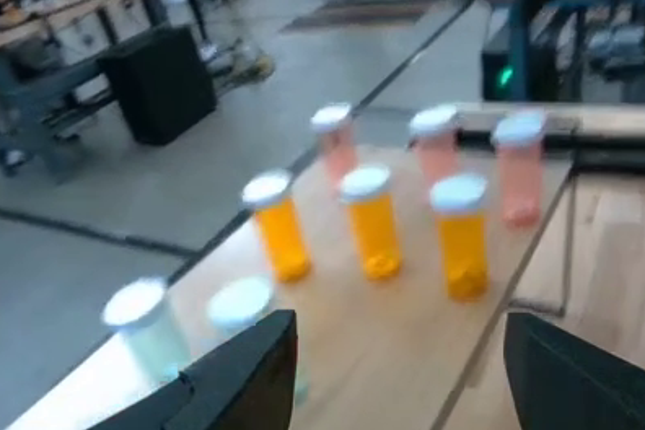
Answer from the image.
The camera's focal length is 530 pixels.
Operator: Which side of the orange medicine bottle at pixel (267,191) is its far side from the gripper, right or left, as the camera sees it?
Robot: left
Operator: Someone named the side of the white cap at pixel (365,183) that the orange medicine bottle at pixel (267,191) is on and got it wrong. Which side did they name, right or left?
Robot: right
